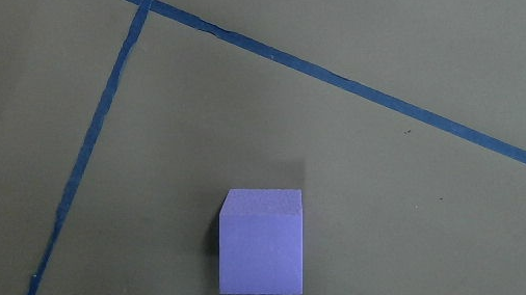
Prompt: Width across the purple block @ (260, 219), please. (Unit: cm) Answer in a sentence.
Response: To grasp the purple block @ (260, 219), the gripper must open about 5.9 centimeters.

